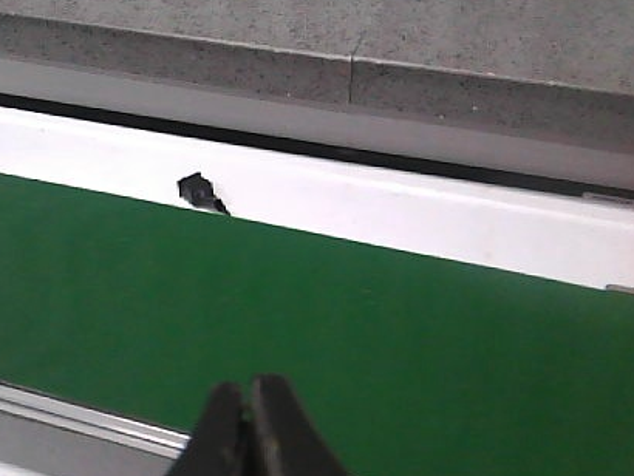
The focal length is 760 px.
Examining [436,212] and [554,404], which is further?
[436,212]

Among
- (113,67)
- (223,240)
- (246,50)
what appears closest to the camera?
(223,240)

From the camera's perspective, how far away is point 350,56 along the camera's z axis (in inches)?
21.49

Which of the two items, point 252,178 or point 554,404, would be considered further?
point 252,178

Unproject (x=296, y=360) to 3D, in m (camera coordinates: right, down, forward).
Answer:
(-0.010, 0.058, 0.363)

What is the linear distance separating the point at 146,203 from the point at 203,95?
7.16 inches

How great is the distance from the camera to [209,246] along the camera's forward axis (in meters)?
0.423

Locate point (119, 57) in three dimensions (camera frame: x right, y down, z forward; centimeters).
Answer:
(-15.6, -14.3, 59.3)

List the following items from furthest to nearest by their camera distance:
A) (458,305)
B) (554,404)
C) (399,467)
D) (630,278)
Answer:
1. (630,278)
2. (458,305)
3. (554,404)
4. (399,467)

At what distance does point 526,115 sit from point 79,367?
346 mm

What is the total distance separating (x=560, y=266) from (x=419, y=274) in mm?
156

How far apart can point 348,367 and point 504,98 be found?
0.845ft

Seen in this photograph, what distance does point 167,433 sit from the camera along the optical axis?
0.331 metres

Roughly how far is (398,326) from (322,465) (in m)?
0.298

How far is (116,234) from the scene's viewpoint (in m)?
0.429

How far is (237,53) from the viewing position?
563 mm

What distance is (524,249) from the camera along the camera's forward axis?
538mm

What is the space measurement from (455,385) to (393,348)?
3.3 cm

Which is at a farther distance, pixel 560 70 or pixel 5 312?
pixel 560 70

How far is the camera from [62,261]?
0.409 meters

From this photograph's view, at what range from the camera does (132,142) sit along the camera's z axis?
0.628m

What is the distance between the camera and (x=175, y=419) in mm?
335

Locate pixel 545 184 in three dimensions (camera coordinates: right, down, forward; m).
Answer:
(0.169, -0.040, 0.591)
